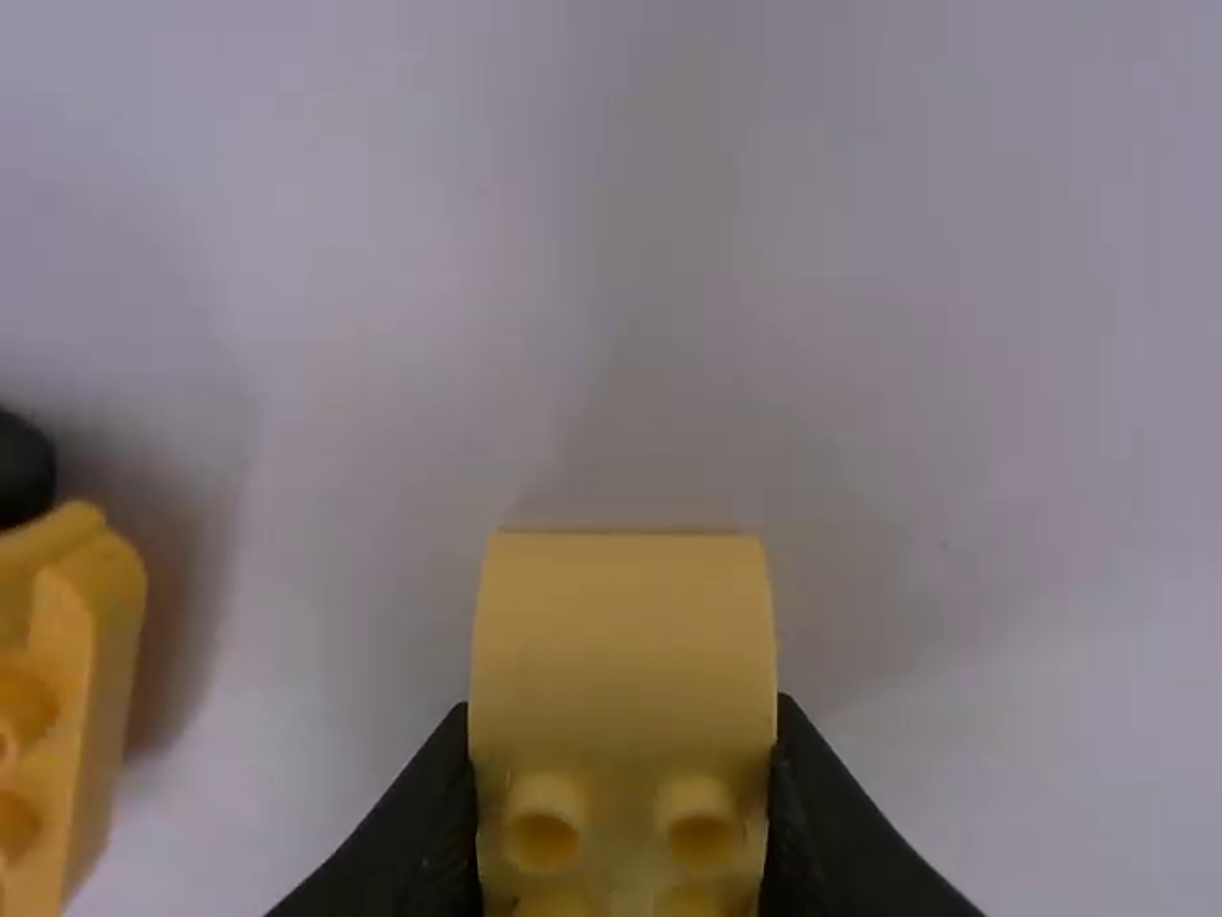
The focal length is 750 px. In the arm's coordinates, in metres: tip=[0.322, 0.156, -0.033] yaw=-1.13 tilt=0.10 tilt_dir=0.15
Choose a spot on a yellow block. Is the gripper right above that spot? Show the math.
Yellow block: pixel (627, 639)
Going straight down, the gripper lands at: (618, 741)
Error right in the image ≈ 0.001 m
Error up in the image ≈ 0.023 m
Image right, in the arm's axes = (cos(yaw), sin(yaw)) = (cos(-1.13), sin(-1.13)) = (0.427, -0.904)
Image up, in the arm's axes = (-sin(yaw), cos(yaw)) = (0.904, 0.427)
Move = error right × image right + error up × image up = 0.001 × (0.427, -0.904) + 0.023 × (0.904, 0.427) = (0.021, 0.009) m
Goal = tip + move = (0.322, 0.156) + (0.021, 0.009) = (0.343, 0.165) m
Distance to move = √(0.021² + 0.009²) = 0.023 m
Lined up (within 0.02 m)? 0.023 ≥ 0.02, so no
